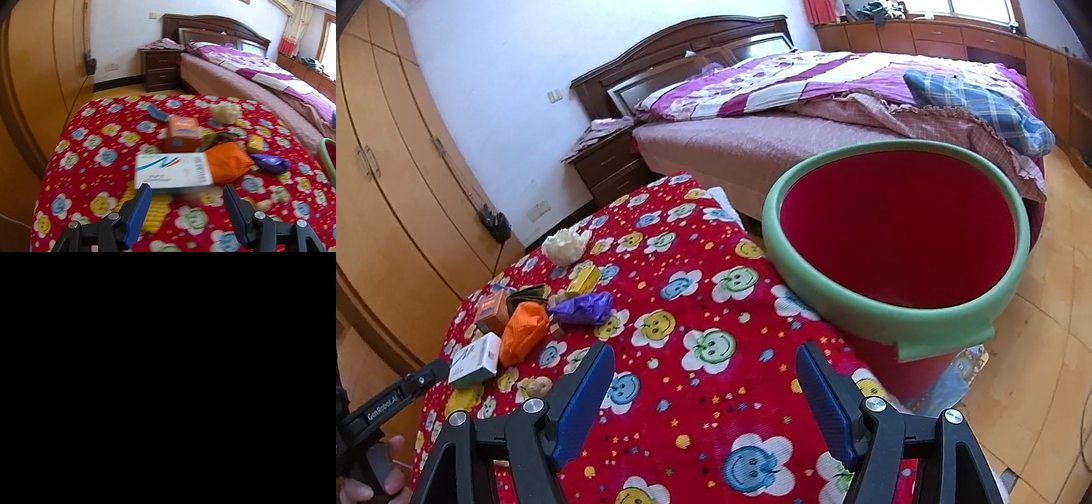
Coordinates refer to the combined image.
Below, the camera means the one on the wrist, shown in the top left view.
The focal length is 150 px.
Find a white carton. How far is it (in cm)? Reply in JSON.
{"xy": [172, 171], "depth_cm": 17.5}
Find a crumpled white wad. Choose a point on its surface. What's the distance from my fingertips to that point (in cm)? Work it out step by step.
Where the fingertips would meet: pixel (188, 187), depth ≈ 13.1 cm
Crumpled white wad: pixel (225, 112), depth ≈ 29.7 cm
Forward = object depth − fingertip depth = 29.7 − 13.1 = 16.6 cm
Right of the fingertips ≈ 7.4 cm
Down from the fingertips ≈ -10.8 cm
Total distance = √(forward² + right² + down²) = √(16.6² + 7.4² + (-10.8)²) = 21.1 cm
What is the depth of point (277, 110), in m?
0.722
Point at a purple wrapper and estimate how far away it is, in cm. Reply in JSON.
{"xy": [271, 163], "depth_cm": 22.0}
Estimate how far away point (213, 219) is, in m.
0.168
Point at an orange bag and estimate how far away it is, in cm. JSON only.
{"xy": [226, 163], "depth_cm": 19.7}
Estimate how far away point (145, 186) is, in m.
0.106
